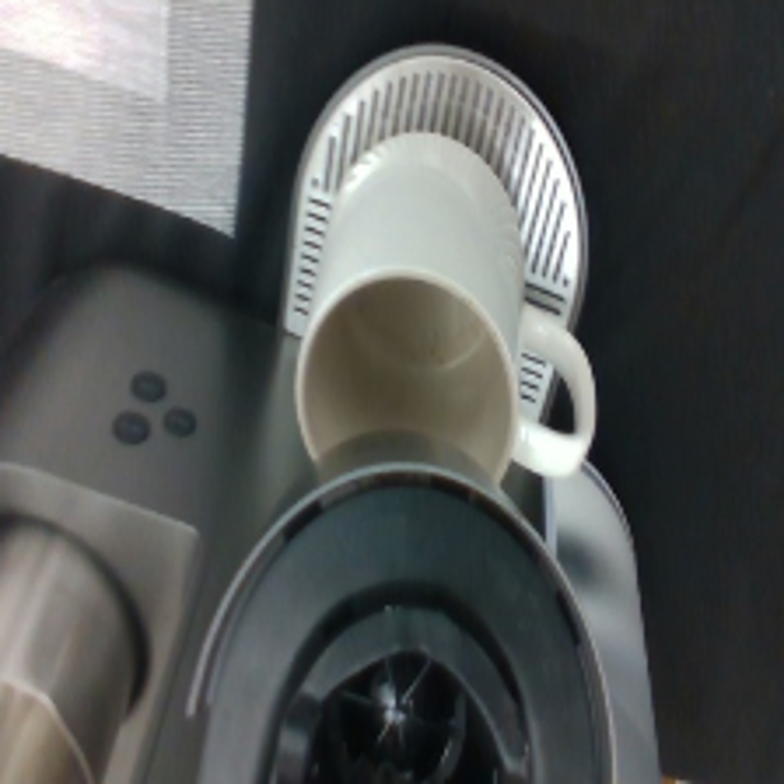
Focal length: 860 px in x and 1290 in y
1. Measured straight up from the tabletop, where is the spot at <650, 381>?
0.0 cm
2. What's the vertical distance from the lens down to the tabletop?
40.5 cm
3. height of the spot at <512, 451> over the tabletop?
10.8 cm
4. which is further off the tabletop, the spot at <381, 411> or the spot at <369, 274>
the spot at <369, 274>
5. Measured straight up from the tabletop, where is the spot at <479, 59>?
2.1 cm
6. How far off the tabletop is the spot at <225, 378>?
5.9 cm
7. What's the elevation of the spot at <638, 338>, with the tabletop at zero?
0.0 cm
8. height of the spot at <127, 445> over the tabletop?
10.9 cm
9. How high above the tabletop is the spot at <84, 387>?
9.0 cm
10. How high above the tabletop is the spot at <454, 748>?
24.2 cm
